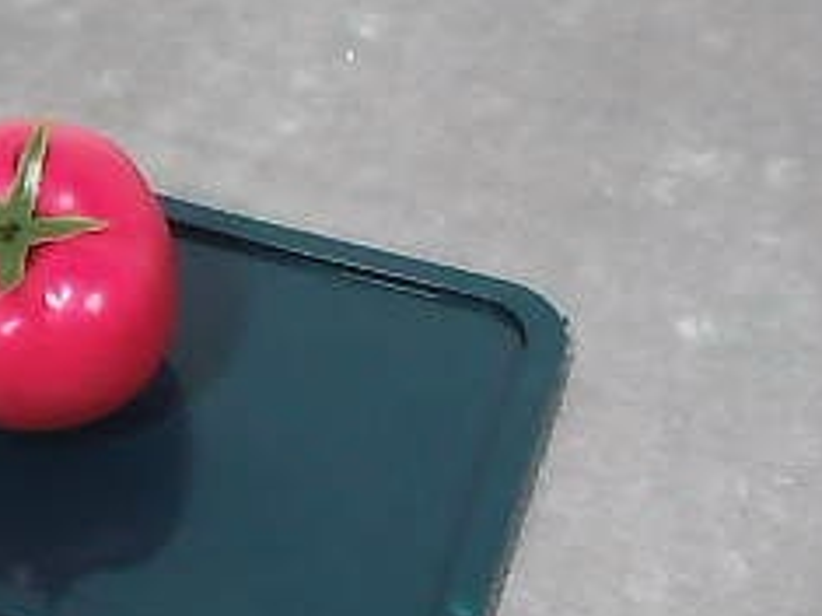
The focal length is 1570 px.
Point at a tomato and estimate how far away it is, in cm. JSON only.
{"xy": [29, 246], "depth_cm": 40.4}
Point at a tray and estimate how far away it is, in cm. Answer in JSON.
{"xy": [285, 533], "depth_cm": 43.3}
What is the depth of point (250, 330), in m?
0.479
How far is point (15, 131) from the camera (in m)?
0.424
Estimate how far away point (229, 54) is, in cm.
56.6
